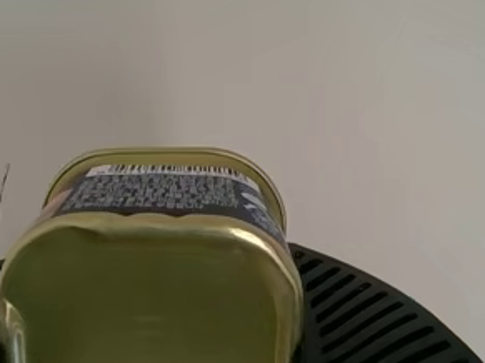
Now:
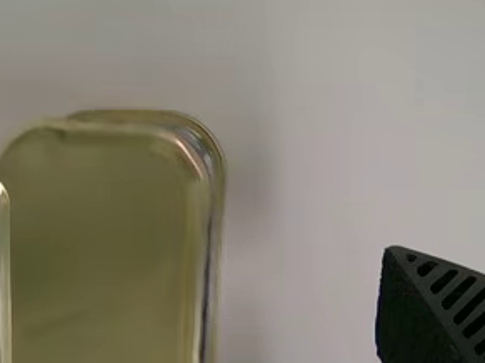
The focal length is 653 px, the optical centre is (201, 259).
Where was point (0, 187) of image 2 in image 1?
moved
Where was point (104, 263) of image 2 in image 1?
moved
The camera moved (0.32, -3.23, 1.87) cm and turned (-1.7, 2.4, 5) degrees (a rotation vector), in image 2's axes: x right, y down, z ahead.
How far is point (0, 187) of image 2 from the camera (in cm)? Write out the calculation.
Same point in image 1: it moved, so can't triangulate
Depth by eye ≈ 14.8 cm
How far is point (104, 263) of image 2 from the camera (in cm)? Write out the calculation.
Same point in image 1: it moved, so can't triangulate
Depth by eye ≈ 15.0 cm
